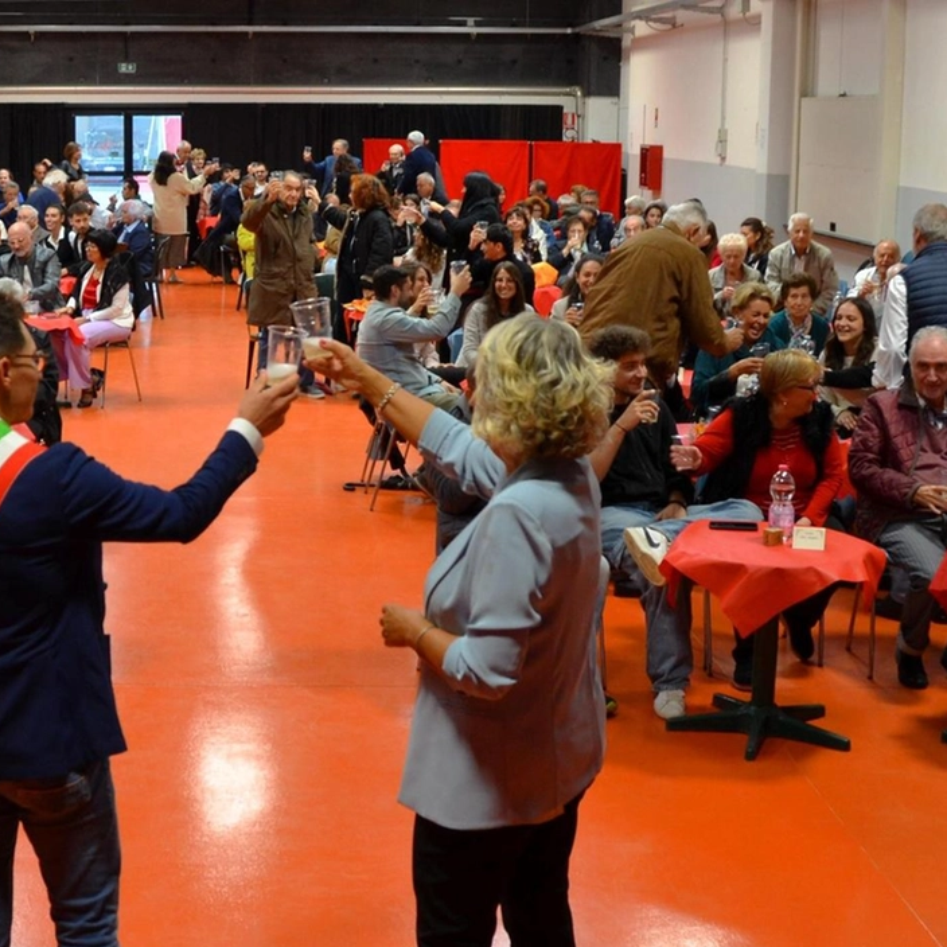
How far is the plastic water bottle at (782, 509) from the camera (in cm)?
596.5
